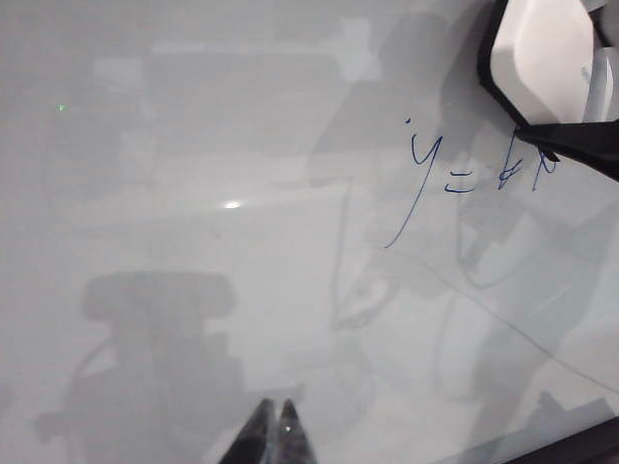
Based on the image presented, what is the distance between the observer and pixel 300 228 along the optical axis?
10.26 inches

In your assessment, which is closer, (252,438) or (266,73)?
(252,438)

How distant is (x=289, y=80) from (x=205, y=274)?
11.1cm

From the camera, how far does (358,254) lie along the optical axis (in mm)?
283

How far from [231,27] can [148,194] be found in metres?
0.09

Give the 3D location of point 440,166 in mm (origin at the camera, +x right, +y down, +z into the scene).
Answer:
(79, -39, 274)

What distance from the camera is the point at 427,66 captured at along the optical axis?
24.0 cm

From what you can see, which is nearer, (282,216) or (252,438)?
(252,438)

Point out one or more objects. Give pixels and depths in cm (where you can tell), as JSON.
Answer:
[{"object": "eraser", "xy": [540, 51]}, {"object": "writing", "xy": [474, 172], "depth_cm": 28.6}]

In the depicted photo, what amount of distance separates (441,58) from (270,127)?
0.322 ft

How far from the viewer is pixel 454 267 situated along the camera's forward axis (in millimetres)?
320

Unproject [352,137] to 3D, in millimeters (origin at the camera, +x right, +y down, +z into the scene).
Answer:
(23, -50, 245)

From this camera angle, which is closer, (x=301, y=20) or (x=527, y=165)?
(x=301, y=20)

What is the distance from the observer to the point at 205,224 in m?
0.24

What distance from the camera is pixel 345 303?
29.8cm

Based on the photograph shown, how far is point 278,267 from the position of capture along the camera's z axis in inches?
10.51

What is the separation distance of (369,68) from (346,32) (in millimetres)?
21

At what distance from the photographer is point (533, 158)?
0.978 feet
